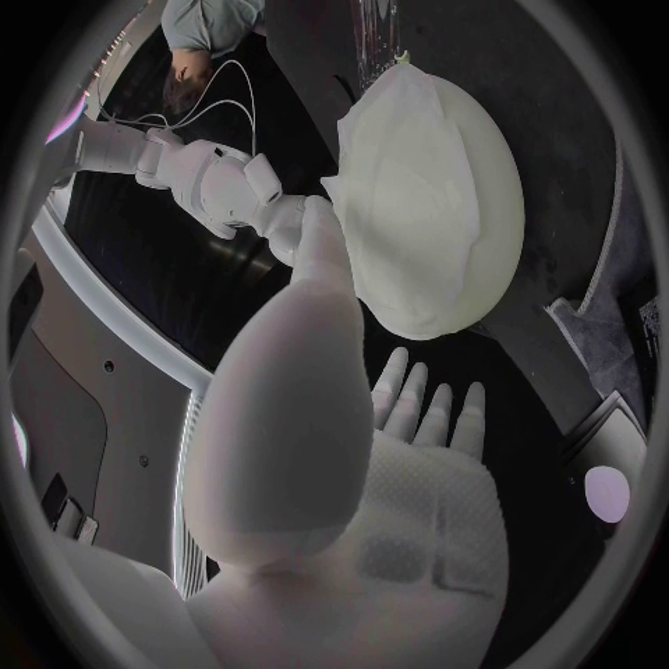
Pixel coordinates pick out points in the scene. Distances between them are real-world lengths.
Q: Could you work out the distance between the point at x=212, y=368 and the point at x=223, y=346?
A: Roughly 24.2 centimetres in a straight line.
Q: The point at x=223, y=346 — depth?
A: 137.0 centimetres.
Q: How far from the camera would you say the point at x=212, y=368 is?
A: I'd estimate 143.4 centimetres.
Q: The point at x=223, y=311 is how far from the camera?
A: The camera is 122.1 centimetres from the point at x=223, y=311.
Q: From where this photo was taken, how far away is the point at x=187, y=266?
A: It's 95.9 centimetres away.
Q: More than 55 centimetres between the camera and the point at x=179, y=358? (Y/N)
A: Y
